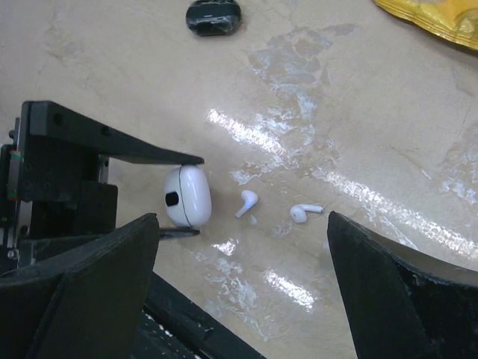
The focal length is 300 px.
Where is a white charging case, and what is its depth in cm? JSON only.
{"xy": [187, 187], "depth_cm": 24.1}
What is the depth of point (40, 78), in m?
0.42
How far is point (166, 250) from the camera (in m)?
0.33
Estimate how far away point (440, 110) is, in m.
0.27
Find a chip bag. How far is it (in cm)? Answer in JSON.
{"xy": [450, 19], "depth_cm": 25.7}
